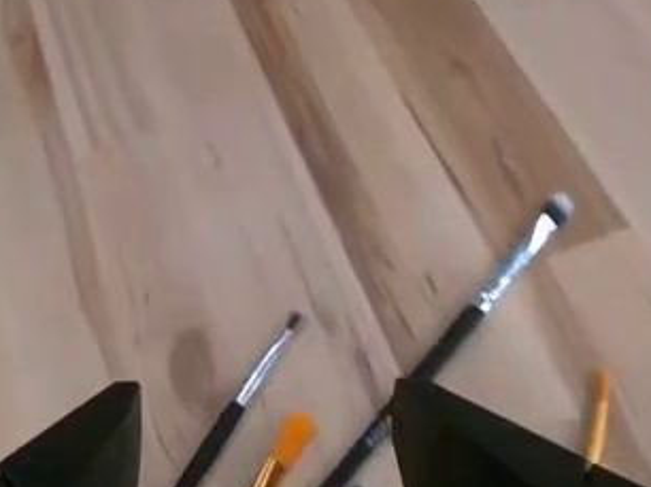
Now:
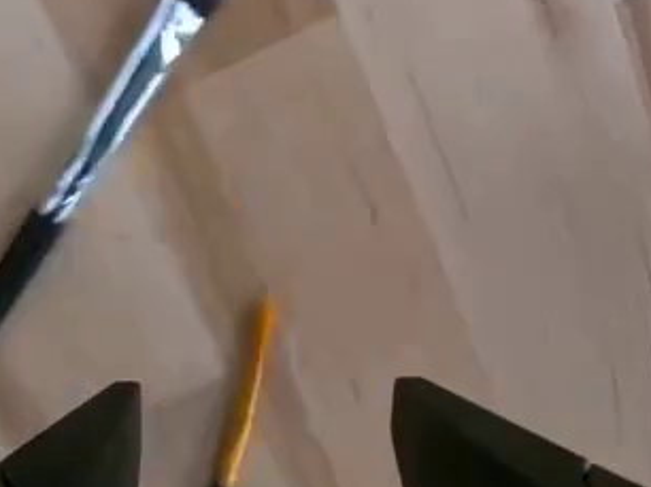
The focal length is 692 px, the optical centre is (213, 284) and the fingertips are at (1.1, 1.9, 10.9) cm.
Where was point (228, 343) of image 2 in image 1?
[580, 396]
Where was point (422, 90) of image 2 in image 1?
out of view
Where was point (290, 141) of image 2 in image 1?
[611, 286]
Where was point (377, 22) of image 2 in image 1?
out of view
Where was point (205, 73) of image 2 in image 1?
[559, 251]
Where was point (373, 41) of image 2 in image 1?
out of view
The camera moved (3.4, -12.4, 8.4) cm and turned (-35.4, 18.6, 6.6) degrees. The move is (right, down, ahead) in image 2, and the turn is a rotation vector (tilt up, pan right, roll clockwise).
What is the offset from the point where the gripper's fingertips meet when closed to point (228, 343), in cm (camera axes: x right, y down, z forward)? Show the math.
Match in image 1: (580, 396)
Lens distortion: small
With the camera's turn undone = (580, 396) rotated by (35.4, -18.6, -6.6) degrees = (330, -79)
Parallax in y = -79 - 343 = -422 px
Pixels from centre = -79 - 284 = -363 px
Depth = (focal length * move down - pixels from centre * move ahead) / parallax = (692 * (-12.4) - (-363) * 8.4) / (-422) = (-8580.8 - (-3049.2)) / (-422) = -5531.6 / (-422) = 13.1 cm
Right of the camera = (x - centre x) * depth / focal length = (228 - 213) * 13.1 / 692 = 0.3 cm
Down from the camera = (y - centre y) * depth / focal length = (343 - 284) * 13.1 / 692 = 1.1 cm
Offset = (right, down, depth) - fingertips = (0.3, 1.1, 13.1) - (1.1, 1.9, 10.9) = (-0.8, -0.8, 2.2) cm
Between the fingers? no
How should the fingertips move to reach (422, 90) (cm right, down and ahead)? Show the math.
Match in image 1: out of view, so can't triangulate
Depth: about 12.2 cm
Right of the camera = (x - centre x) * depth / focal length = (422 - 213) * 12.2 / 692 = 3.7 cm
Down from the camera = (y - centre y) * depth / focal length = (90 - 284) * 12.2 / 692 = -3.4 cm
Offset = (right, down, depth) - fingertips = (3.7, -3.4, 12.2) - (1.1, 1.9, 10.9) = (2.6, -5.3, 1.3) cm
Between the fingers? no
